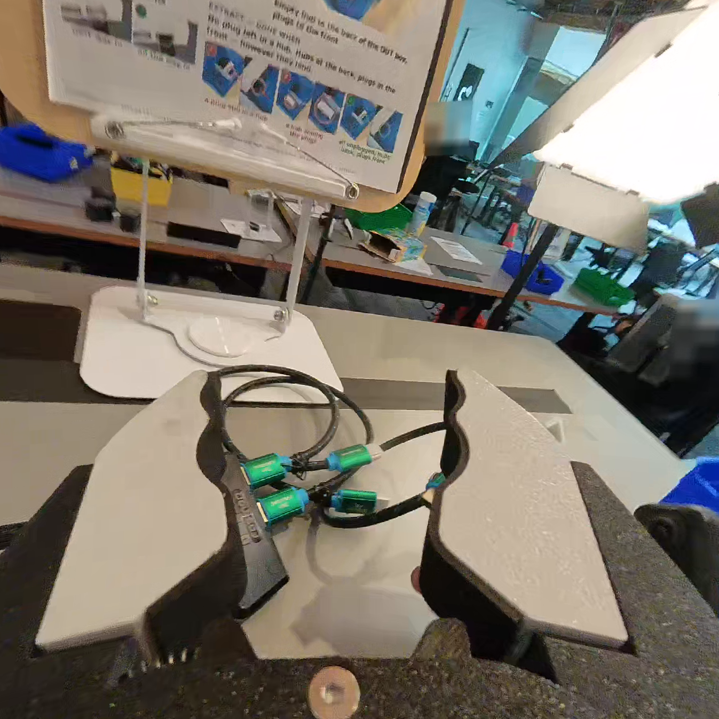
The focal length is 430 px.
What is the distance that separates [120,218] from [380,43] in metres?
1.33

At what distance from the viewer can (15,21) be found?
0.28 m

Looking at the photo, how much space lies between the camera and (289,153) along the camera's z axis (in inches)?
15.20

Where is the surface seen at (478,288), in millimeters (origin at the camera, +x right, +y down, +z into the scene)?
(568, -325, 2152)

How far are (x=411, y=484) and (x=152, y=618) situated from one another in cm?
31.9

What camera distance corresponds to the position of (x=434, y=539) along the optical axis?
0.07m

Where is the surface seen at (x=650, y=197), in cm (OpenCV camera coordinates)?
(38.8, -21.1, 62.4)

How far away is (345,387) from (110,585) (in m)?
0.38

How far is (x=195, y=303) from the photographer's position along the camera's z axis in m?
0.46

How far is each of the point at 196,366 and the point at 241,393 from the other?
0.05 m

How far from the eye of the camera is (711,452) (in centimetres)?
318.4

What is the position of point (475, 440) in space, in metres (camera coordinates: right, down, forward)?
(0.026, 0.018, 0.095)

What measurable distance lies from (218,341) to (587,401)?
507 mm

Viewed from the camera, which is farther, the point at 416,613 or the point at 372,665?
the point at 416,613

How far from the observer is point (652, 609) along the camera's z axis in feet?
0.20

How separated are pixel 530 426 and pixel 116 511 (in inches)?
3.47

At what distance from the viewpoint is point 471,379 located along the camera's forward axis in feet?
0.39

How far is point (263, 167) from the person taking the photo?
36.2 cm

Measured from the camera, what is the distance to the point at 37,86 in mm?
299
